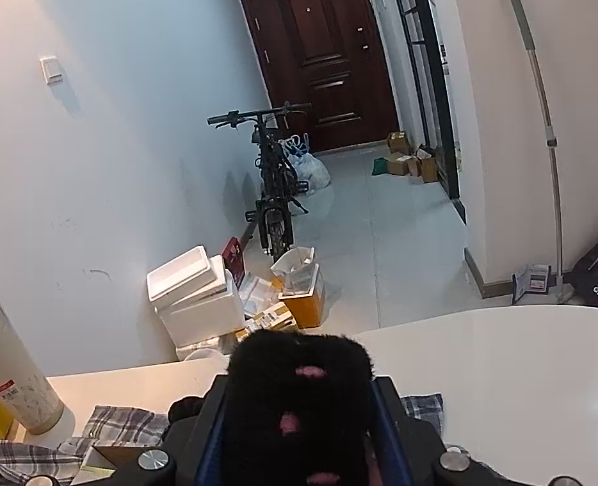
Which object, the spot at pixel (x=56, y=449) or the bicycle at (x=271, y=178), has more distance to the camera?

The bicycle at (x=271, y=178)

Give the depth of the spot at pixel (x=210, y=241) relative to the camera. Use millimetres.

2022 mm

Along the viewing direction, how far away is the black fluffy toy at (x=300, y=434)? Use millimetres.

84 mm

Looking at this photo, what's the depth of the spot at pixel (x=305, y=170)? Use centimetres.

282.3 cm

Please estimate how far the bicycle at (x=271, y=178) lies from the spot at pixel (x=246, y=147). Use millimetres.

654 mm

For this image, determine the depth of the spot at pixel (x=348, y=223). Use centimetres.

245.6 cm

